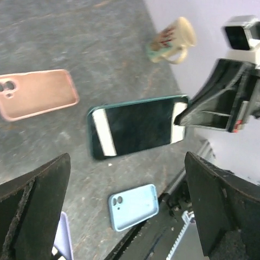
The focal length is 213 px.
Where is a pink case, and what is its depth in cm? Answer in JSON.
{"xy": [32, 93], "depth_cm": 37.9}
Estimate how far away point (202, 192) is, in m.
0.116
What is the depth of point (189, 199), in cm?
63.1
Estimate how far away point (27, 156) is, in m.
0.350
